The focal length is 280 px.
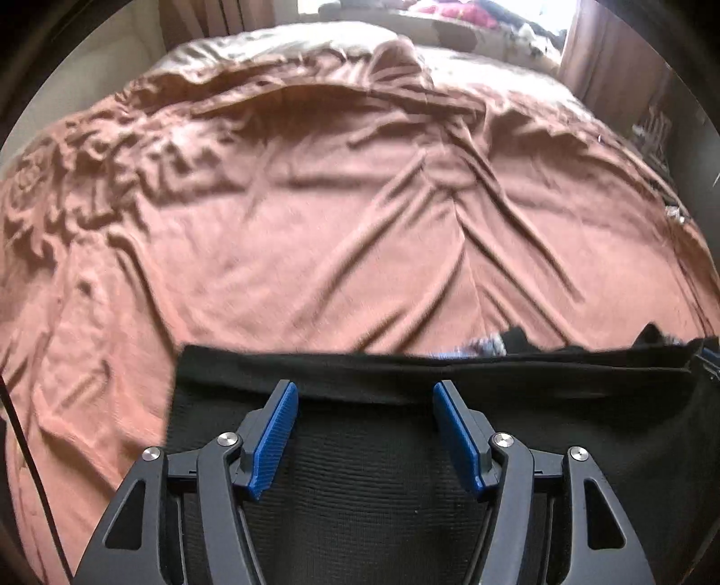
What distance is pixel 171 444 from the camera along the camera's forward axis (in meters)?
0.106

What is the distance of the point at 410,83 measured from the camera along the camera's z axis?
28.5 cm

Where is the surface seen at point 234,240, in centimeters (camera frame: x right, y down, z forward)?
(-10.0, -5.5, 19.5)

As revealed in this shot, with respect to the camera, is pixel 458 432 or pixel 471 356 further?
pixel 471 356

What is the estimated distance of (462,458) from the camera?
0.076m

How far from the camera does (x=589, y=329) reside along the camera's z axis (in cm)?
16.1

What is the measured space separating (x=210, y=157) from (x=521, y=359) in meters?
0.338

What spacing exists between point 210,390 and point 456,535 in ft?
0.468

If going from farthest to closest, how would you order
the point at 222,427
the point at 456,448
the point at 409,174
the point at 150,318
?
the point at 409,174 > the point at 150,318 > the point at 222,427 > the point at 456,448

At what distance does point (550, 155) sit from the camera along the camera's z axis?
25.3 cm

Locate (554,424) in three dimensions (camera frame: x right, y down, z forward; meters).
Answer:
(0.111, 0.065, 0.120)

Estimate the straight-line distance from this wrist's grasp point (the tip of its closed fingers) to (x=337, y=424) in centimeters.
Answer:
2.4

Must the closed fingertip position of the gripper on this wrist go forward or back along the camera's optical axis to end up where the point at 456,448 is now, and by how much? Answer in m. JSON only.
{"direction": "back", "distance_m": 0.048}

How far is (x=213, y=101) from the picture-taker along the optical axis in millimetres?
321

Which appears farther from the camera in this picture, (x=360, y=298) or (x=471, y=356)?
(x=360, y=298)

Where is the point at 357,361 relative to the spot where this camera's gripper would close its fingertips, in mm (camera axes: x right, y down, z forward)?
(-2, -11, -1)

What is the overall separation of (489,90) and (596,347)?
1.781ft

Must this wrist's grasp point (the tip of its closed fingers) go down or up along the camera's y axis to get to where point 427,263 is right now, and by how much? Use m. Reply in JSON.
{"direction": "up", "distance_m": 0.067}

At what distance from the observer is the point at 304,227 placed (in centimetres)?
20.2

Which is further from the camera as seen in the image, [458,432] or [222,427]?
[222,427]

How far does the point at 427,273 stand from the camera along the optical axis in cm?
18.2

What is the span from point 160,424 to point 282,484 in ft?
0.273

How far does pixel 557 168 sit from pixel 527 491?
0.369 m

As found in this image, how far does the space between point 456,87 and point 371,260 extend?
43.3 cm

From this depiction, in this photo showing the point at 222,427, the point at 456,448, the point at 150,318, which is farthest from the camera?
the point at 150,318

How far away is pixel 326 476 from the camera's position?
10.9 centimetres

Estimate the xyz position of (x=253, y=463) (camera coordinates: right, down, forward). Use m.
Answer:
(-0.032, 0.044, 0.067)
